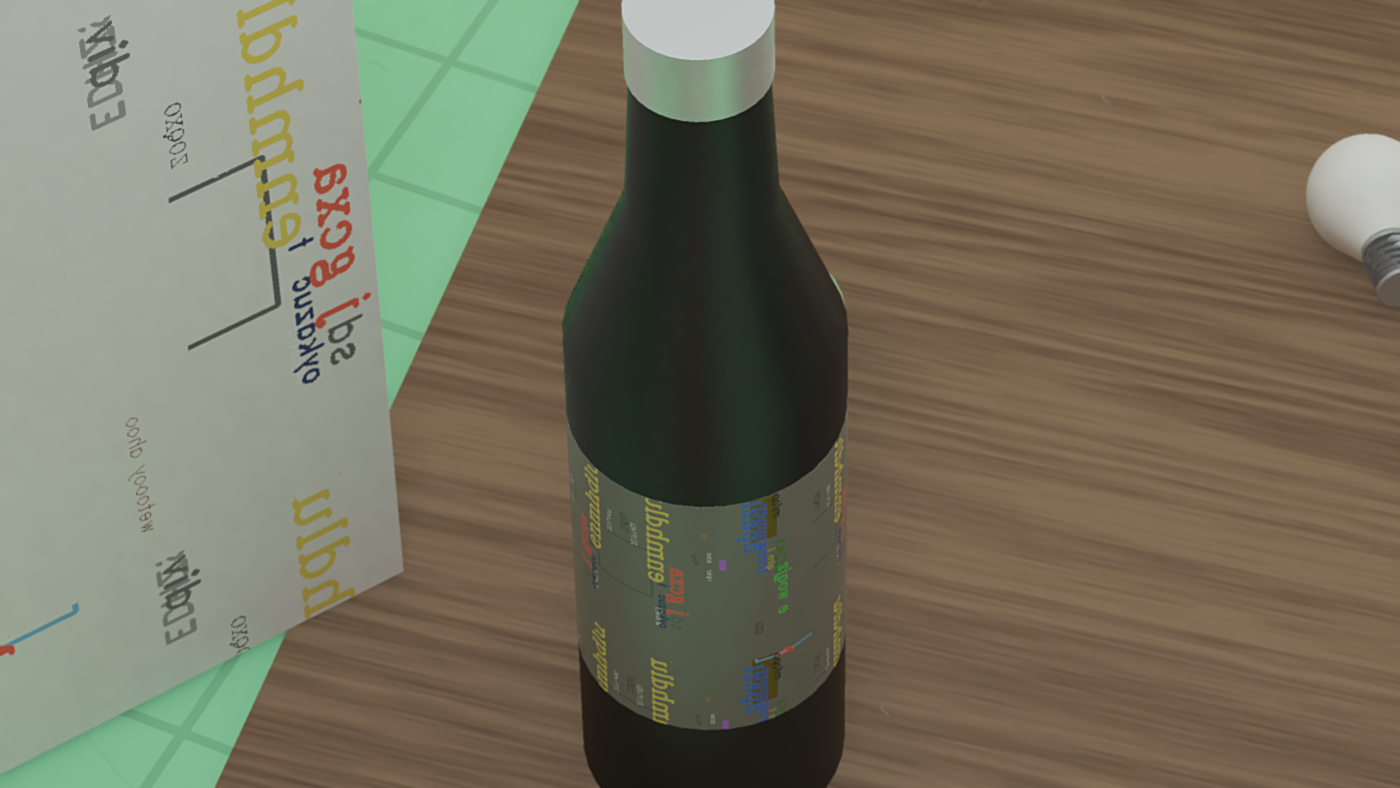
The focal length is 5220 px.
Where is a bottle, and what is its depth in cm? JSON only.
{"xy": [707, 432], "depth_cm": 107.3}
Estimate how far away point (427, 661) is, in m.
1.212
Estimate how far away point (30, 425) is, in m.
1.119
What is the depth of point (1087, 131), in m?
1.324
